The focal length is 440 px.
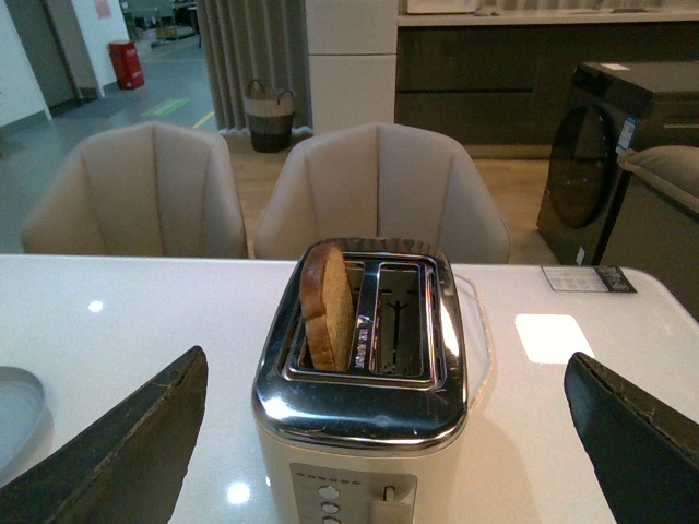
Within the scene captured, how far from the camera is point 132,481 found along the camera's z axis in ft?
0.234

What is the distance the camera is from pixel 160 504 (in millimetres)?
81

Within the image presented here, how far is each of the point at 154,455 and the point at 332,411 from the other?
21.0cm

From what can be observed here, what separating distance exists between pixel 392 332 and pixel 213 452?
23.2cm

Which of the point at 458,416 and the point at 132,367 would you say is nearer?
the point at 458,416

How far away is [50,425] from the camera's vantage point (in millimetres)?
492

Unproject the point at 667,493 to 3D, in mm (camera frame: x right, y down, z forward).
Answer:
(53, 38, 72)

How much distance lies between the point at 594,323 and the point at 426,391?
1.527ft

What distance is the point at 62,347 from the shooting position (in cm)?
60.4

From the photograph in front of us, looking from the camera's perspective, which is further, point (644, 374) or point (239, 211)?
point (239, 211)

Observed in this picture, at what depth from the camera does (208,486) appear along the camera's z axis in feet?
1.427

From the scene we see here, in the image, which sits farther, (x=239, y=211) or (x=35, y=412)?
(x=239, y=211)

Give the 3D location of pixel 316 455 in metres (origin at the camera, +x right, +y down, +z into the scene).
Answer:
(-0.021, 0.119, 0.273)

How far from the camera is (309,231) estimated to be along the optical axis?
893mm

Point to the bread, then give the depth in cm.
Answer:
[329, 307], 34.3 cm

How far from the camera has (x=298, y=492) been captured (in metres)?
0.303

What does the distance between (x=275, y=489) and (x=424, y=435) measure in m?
0.131

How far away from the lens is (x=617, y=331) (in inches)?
24.60
